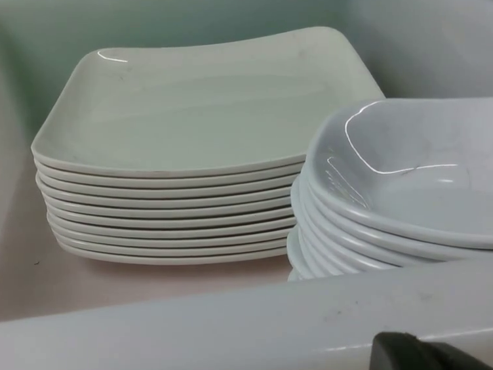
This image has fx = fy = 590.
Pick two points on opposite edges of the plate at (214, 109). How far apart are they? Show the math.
True size ~ 23.6 cm
Opposite edges: (43, 124), (380, 89)
Size in pixels = sqrt((380 - 43)**2 + (124 - 89)**2) = 339 px
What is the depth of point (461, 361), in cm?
8.6
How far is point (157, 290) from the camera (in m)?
0.38
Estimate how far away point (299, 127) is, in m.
0.43
